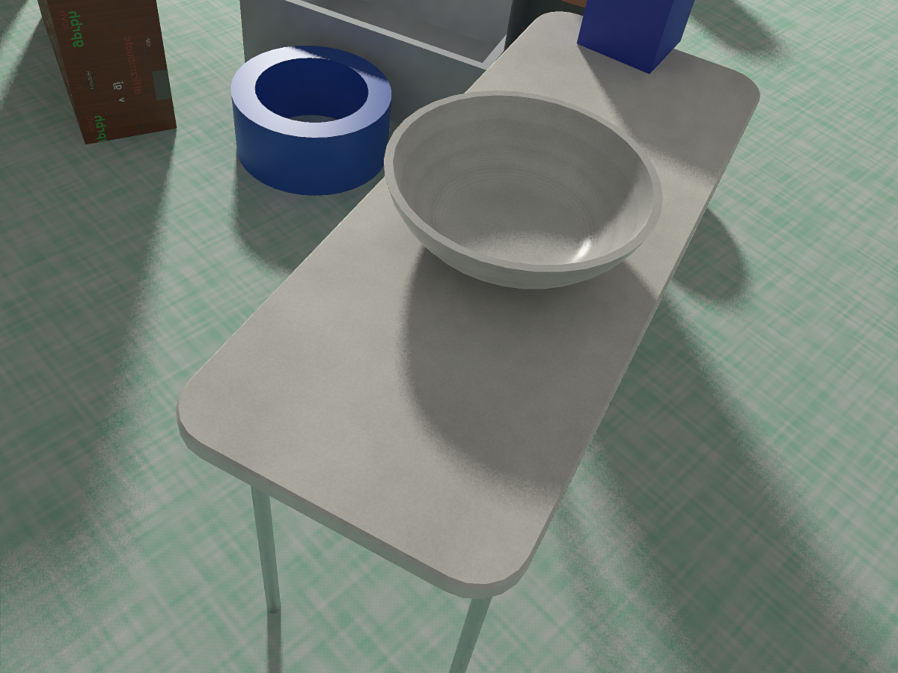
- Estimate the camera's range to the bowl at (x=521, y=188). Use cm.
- ~31.6 cm
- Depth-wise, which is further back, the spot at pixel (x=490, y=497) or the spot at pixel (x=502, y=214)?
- the spot at pixel (x=502, y=214)
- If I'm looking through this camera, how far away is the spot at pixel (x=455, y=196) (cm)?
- ~30.9 cm
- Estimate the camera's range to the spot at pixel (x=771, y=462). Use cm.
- ~47.2 cm
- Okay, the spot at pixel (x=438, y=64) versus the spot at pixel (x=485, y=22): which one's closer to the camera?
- the spot at pixel (x=438, y=64)
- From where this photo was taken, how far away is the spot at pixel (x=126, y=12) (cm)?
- ~52.9 cm
